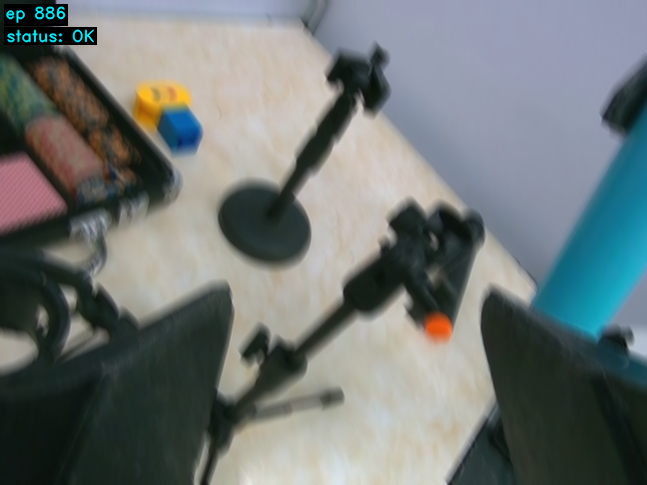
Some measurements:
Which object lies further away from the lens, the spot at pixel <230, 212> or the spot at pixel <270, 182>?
the spot at pixel <270, 182>

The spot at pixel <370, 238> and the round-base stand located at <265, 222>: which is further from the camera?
the spot at pixel <370, 238>

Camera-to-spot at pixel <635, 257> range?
approx. 16.2 centimetres

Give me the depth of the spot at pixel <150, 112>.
approx. 50.2 centimetres

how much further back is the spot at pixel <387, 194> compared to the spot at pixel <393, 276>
approx. 49.5 centimetres

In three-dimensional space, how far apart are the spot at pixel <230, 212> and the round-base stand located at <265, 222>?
approx. 3.9 centimetres

